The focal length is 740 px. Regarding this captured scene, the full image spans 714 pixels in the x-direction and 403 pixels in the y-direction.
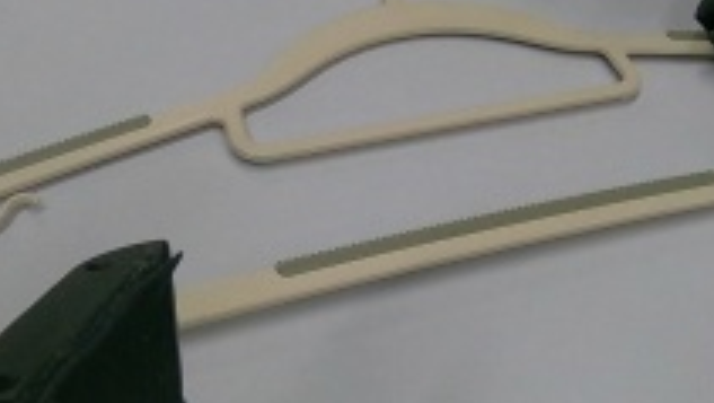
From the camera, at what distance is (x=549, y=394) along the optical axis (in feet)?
0.635

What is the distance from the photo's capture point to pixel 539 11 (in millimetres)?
306

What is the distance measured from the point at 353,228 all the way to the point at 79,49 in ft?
0.416

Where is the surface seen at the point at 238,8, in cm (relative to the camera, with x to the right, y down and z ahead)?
(-4.6, -7.5, 29.4)

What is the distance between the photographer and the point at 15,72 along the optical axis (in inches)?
10.34

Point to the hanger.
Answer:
[370,137]

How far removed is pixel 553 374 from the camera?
0.648 feet

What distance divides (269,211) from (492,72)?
106 millimetres

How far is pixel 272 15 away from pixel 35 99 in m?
0.093

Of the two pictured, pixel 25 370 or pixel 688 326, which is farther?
pixel 688 326

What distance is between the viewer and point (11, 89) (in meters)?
0.257

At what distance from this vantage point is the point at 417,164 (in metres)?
0.245

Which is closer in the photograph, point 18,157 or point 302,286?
point 302,286

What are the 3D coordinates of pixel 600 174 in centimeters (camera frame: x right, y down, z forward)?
(8.3, -0.9, 24.7)

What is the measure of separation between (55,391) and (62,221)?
16.6cm

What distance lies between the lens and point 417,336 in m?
0.203

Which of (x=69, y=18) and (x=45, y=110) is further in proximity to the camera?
(x=69, y=18)

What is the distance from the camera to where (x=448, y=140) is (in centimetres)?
25.3
